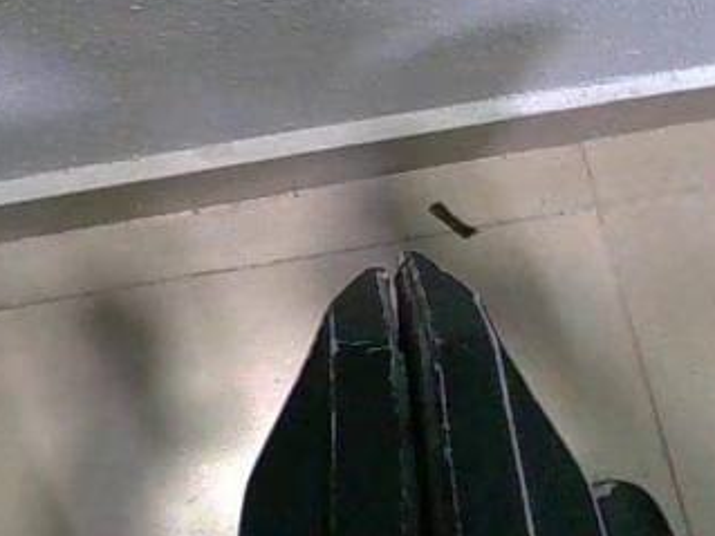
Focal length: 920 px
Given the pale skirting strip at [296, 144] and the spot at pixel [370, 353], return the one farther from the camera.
The pale skirting strip at [296, 144].

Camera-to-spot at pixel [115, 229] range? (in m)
Approximately 0.721m.

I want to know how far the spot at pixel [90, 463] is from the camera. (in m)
Approximately 0.691m.

